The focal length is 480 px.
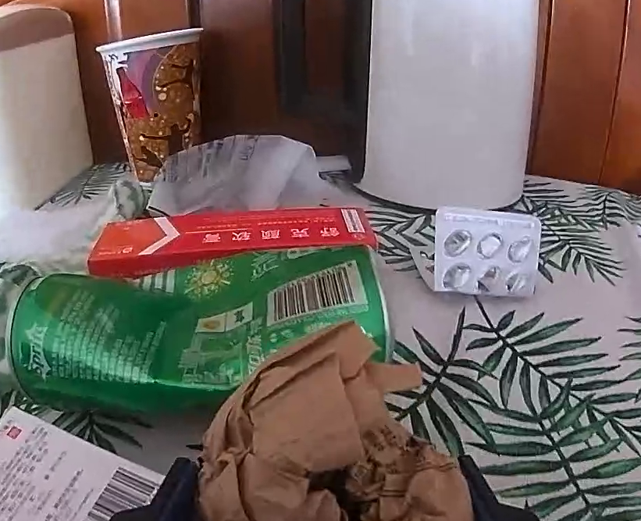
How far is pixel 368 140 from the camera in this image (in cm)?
32.9

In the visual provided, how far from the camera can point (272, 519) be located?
80 millimetres

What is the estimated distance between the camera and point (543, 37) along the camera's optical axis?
373 millimetres

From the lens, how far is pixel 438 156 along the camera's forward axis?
311 millimetres

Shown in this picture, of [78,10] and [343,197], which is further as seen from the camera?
[78,10]

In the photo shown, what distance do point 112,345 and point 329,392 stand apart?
8.7 centimetres

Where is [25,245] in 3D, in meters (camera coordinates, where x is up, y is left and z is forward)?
(0.018, 0.195, 0.278)

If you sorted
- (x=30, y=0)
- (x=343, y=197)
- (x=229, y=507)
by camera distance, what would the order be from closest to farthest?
(x=229, y=507)
(x=343, y=197)
(x=30, y=0)

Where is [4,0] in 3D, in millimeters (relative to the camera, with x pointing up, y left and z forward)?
(319, 351, 406)

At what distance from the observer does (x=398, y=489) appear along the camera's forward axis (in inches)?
3.42

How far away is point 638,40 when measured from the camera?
350 millimetres

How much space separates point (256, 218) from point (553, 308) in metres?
0.162

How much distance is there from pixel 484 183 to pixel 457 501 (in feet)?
0.874

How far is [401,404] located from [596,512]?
3.38 inches

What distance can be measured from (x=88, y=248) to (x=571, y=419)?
27.0cm

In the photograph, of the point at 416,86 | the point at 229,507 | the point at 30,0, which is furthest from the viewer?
the point at 30,0

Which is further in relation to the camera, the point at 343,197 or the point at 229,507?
the point at 343,197

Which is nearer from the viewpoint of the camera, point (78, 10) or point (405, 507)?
point (405, 507)

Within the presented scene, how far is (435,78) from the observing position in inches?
11.43

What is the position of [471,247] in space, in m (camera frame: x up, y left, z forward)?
(0.008, -0.074, 0.228)

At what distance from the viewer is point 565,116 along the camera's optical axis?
1.322 feet

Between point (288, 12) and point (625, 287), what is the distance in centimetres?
26.9

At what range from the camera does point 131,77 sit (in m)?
0.343
